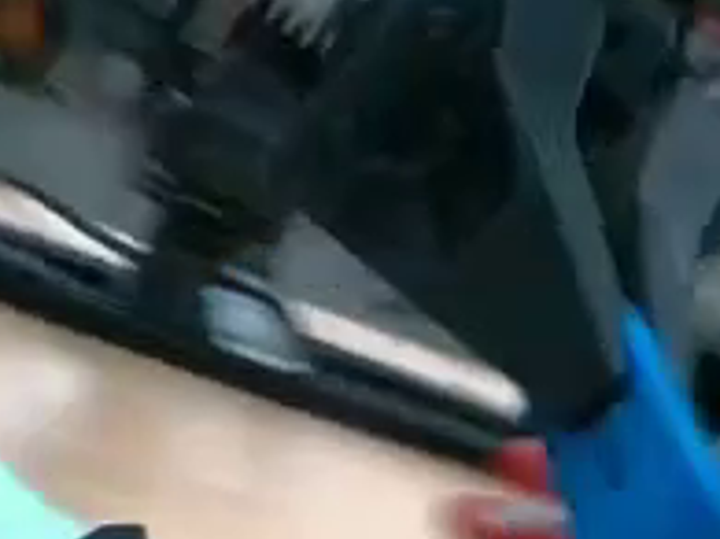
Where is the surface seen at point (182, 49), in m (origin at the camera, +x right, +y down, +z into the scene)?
(-0.031, -0.038, 0.216)

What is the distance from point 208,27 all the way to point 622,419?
104 mm

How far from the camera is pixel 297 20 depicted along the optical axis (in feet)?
0.683

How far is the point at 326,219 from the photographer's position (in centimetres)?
20.8

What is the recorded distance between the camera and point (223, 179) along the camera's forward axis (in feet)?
2.119

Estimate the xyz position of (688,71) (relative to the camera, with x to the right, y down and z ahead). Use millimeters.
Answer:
(61, -36, 228)

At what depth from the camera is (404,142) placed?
8.02 inches

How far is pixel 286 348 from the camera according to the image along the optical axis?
68.8 centimetres

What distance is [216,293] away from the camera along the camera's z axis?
0.685 m

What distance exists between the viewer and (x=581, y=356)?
15.9 centimetres

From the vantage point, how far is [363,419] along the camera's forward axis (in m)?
0.693

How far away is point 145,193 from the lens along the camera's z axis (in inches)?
26.06

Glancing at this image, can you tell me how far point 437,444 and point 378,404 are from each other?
0.046 m

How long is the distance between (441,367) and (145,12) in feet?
2.049

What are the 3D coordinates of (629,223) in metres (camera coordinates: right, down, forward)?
(0.042, -0.007, 0.188)
